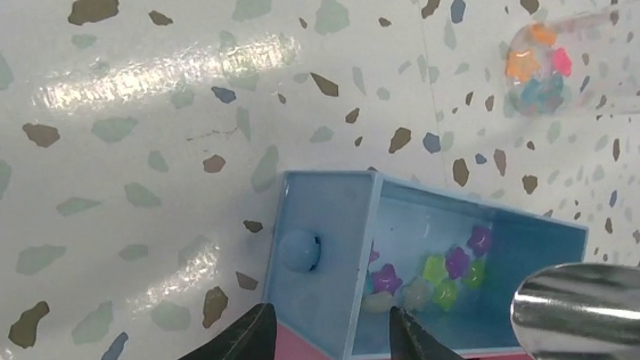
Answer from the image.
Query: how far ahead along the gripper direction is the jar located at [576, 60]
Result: ~17.7cm
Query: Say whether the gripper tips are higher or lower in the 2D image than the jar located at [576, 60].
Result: lower
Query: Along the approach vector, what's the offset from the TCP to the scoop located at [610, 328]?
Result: ~2.3cm
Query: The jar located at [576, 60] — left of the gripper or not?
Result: no
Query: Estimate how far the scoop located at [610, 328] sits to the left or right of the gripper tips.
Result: right 12.5cm
